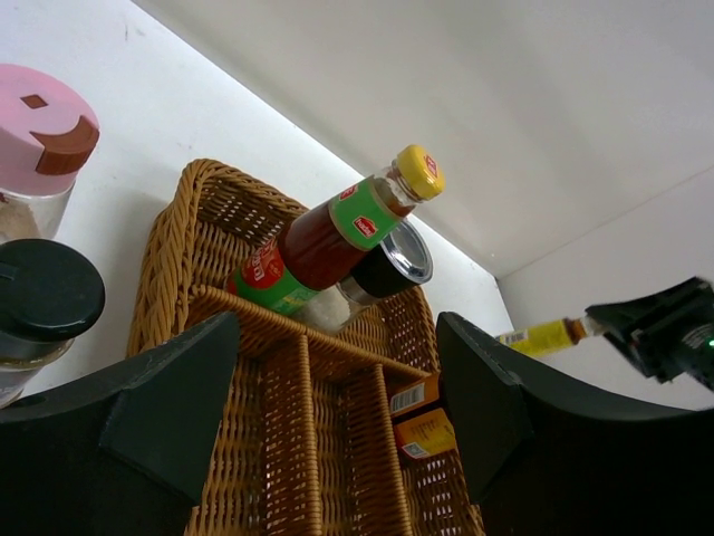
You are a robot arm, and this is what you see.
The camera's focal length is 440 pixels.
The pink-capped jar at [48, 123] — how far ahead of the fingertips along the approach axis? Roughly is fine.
8 cm.

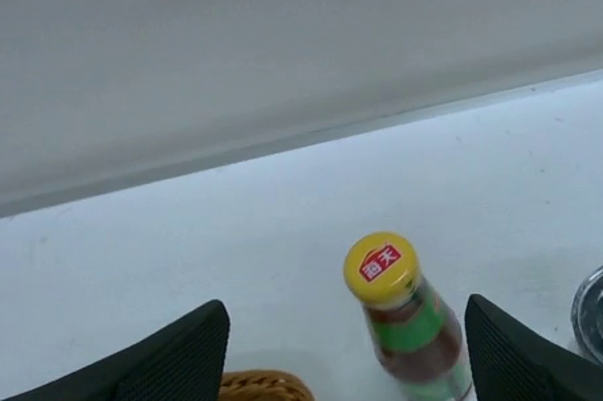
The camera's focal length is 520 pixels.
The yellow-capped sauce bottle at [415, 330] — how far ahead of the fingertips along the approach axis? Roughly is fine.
5 cm.

